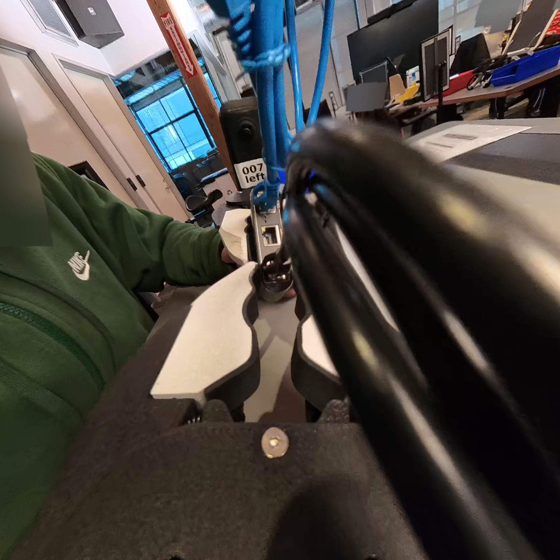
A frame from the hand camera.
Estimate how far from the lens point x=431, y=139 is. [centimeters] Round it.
59
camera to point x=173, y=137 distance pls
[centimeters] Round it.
482
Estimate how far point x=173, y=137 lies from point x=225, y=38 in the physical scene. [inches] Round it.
83
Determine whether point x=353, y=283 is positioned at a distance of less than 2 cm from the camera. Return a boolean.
false
